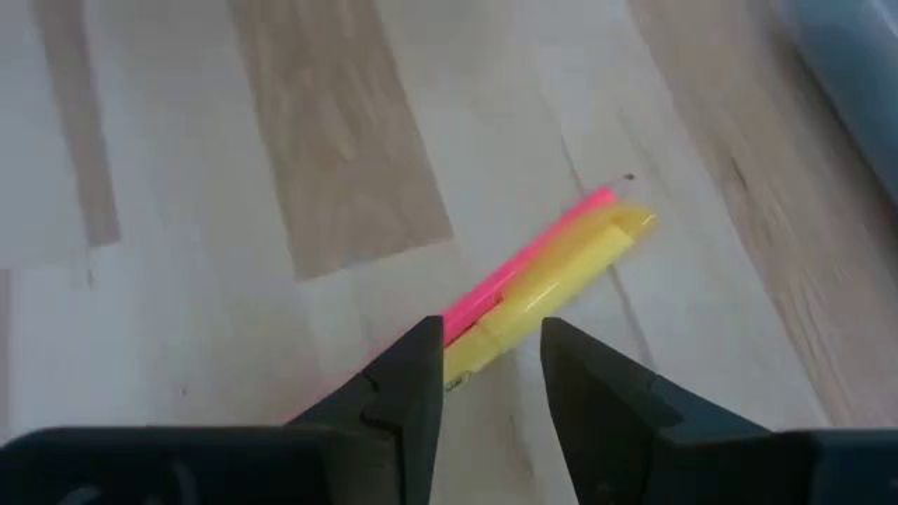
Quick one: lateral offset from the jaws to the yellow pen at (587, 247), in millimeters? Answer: I need to move sideways to line up with the yellow pen at (587, 247), and the move is 29 mm right.
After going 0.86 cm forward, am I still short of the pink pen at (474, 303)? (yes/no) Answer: Yes.
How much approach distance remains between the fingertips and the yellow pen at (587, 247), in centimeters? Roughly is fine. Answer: The gripper's remaining advance to be level with the yellow pen at (587, 247) is 3 cm.
